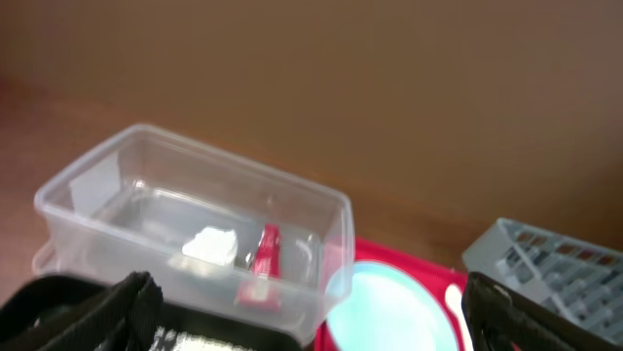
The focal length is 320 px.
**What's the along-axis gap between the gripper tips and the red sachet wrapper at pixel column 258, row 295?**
roughly 16.1 centimeters

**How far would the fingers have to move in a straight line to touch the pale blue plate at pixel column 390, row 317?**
roughly 38.6 centimeters

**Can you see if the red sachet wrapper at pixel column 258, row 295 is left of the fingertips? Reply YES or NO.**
YES

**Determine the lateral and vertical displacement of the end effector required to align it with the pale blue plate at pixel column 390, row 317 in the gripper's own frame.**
right by 10.7 centimeters, down by 29.0 centimeters

